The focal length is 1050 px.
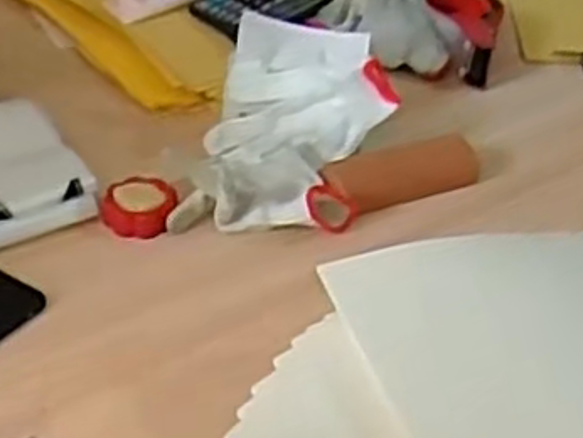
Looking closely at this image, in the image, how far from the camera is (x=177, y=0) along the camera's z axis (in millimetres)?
1185

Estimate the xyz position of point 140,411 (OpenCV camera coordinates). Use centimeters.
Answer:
(-11.1, 14.2, 78.4)

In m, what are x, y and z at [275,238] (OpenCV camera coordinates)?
(-0.014, 0.017, 0.944)

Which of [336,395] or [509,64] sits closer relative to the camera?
[336,395]

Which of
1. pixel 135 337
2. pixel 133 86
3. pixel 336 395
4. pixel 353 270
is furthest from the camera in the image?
pixel 133 86

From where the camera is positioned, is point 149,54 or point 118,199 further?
point 149,54

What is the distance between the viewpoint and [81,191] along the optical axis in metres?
0.931

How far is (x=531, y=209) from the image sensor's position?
976mm

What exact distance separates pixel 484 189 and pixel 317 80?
0.193 metres

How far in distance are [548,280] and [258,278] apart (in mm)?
284

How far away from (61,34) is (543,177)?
1.831 feet

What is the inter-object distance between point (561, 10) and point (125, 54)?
0.548 m

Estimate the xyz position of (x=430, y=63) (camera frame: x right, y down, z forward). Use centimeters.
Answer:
(15.3, -17.2, 115.6)

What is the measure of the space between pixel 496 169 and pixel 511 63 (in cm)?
22.5

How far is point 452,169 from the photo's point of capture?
1.008m

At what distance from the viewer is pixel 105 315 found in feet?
2.818

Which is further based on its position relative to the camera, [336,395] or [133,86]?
[133,86]

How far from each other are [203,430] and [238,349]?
0.101 meters

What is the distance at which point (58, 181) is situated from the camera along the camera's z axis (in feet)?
3.054

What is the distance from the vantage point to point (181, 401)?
79.9cm

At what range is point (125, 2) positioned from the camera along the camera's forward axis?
1198 millimetres

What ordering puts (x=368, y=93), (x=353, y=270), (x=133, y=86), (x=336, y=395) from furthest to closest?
(x=133, y=86), (x=368, y=93), (x=353, y=270), (x=336, y=395)

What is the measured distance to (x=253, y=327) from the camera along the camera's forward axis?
2.878 ft
